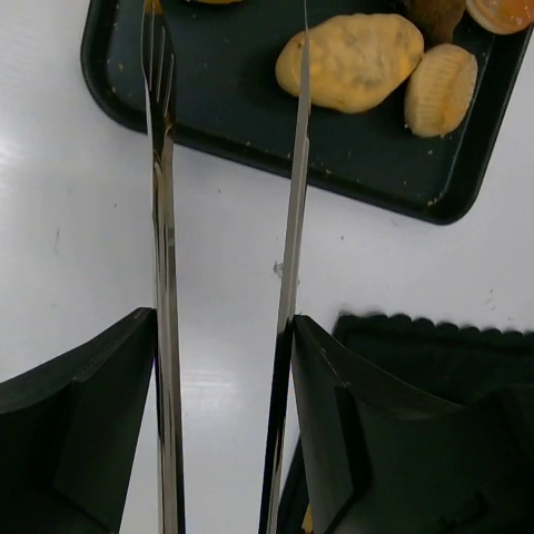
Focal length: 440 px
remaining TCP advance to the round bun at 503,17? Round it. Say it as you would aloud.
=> twenty-nine centimetres
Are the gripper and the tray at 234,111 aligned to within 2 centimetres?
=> no
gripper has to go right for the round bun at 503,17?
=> yes
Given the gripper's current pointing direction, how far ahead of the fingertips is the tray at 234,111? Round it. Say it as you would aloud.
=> twenty centimetres
